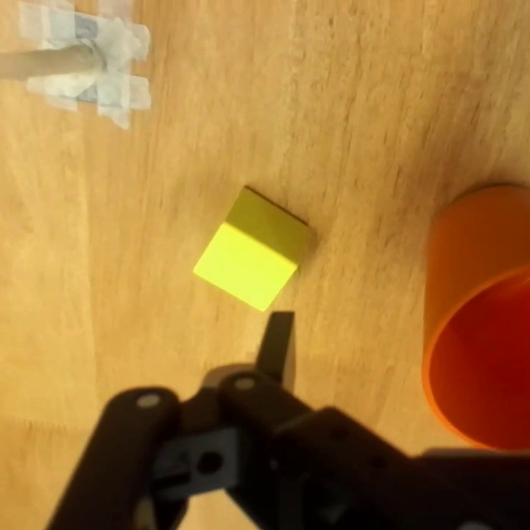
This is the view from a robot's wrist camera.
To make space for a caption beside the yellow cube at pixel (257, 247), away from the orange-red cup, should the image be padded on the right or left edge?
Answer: left
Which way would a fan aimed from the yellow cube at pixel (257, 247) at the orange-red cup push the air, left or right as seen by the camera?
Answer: right
